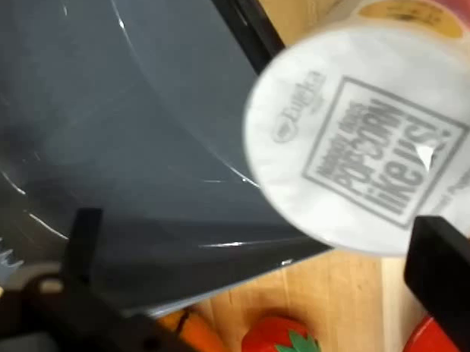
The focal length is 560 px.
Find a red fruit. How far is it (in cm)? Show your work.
Position in the image: (269, 337)
Edges: (244, 337), (317, 339)
Apparent size = √((317 − 244)² + (339 − 337)²) = 73 px
Actual size ≈ 4.4 cm
Distance from the camera = focal length × actual size ÷ apparent size = 560 × 4.4 ÷ 73 = 33.8 cm
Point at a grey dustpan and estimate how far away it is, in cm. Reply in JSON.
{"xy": [64, 73], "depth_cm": 31.9}
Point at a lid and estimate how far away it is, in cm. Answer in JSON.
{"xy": [367, 156], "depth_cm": 17.7}
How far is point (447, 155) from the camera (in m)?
0.164
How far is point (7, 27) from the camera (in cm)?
31.4
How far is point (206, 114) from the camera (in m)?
0.294
